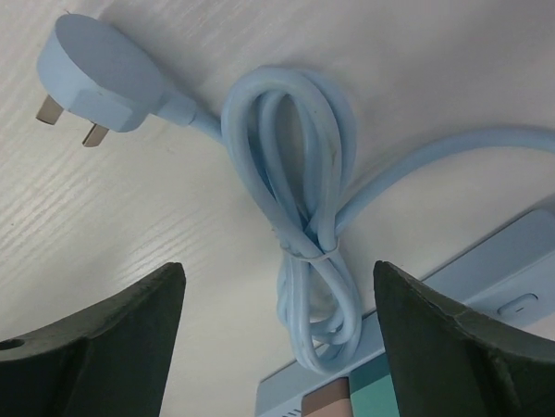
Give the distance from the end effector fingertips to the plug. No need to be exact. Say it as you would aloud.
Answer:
Eight centimetres
